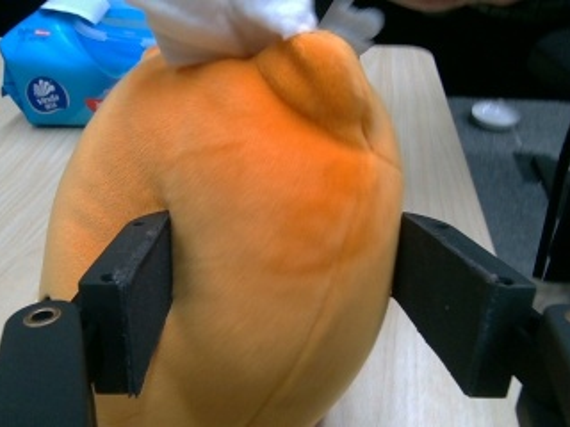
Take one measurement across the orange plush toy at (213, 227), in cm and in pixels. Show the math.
Physical size ≈ 8.8 cm
Edges: (50, 227), (398, 227)
Apparent size = 398 − 50 = 348 px
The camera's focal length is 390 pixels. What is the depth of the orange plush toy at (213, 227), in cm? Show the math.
Distance from the camera = focal length × physical size / apparent size = 390 × 8.8 / 348 = 9.9 cm
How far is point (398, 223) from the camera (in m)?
0.09
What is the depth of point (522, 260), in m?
1.00
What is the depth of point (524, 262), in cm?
99.7
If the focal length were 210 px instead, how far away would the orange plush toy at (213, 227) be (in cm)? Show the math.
Distance from the camera = focal length × physical size / apparent size = 210 × 8.8 / 348 = 5.3 cm
